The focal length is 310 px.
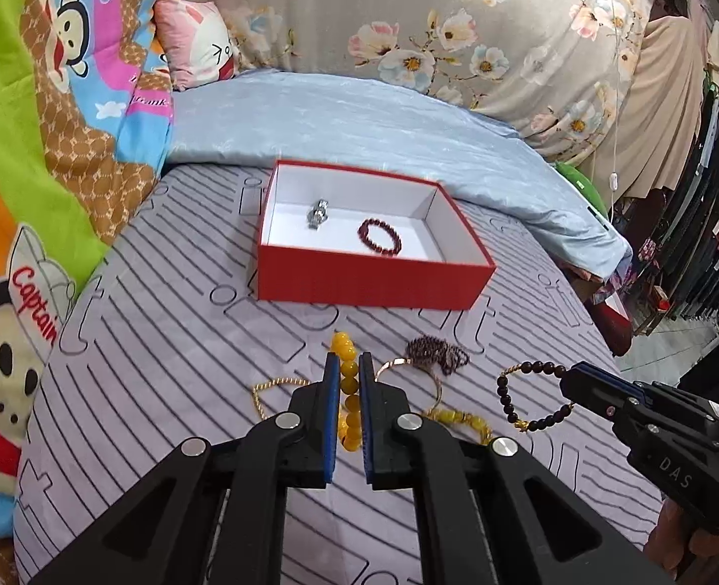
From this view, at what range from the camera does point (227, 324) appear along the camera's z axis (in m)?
0.248

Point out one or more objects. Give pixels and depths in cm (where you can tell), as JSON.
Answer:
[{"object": "thin gold chain bracelet", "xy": [273, 387]}, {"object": "striped bedsheet", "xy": [158, 336], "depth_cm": 21.9}, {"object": "dark red bracelet", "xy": [380, 237]}, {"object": "dark bead bracelet", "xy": [507, 401]}, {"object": "gold bangle", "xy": [399, 367]}, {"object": "red box", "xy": [374, 284], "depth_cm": 27.6}]

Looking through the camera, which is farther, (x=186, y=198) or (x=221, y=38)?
(x=221, y=38)

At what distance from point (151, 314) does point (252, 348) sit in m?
0.102

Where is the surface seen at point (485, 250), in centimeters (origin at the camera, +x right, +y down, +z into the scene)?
(13.4, -4.4, 30.6)

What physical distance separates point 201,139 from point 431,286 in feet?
1.425

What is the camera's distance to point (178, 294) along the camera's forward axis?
9.93 inches

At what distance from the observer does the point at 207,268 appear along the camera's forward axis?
283 millimetres

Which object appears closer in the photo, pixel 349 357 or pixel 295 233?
pixel 349 357

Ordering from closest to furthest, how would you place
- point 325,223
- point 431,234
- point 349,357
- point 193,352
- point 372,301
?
point 349,357
point 193,352
point 372,301
point 325,223
point 431,234

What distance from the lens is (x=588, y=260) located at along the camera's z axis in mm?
593

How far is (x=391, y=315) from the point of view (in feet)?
0.988

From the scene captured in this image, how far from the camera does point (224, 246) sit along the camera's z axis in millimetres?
312

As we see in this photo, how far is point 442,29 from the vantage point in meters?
0.808

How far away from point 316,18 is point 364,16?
17.1cm

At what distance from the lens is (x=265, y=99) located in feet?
2.139

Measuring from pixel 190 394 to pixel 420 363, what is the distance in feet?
0.641

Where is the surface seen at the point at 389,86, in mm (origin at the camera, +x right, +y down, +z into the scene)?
(126, -807, 1015)
